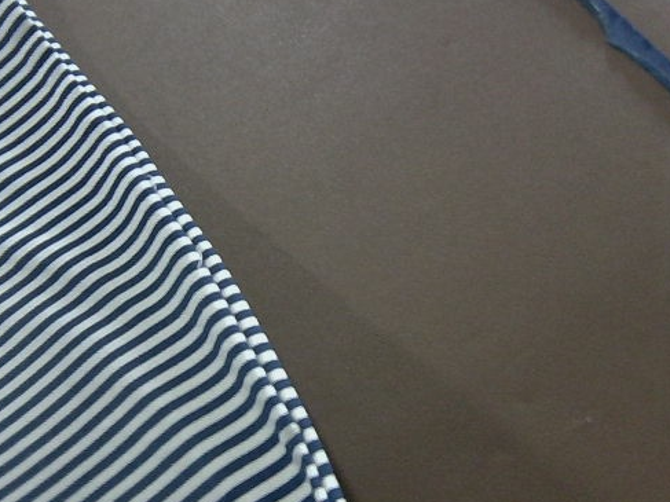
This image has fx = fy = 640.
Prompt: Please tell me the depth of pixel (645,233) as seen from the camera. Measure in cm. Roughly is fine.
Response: 20 cm

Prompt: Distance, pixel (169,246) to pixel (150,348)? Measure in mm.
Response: 33 mm

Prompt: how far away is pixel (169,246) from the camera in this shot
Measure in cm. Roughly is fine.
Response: 20 cm

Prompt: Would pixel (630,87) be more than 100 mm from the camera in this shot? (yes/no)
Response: yes

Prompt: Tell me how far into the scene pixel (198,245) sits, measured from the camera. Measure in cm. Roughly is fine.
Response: 20 cm

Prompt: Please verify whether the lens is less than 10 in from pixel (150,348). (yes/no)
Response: yes

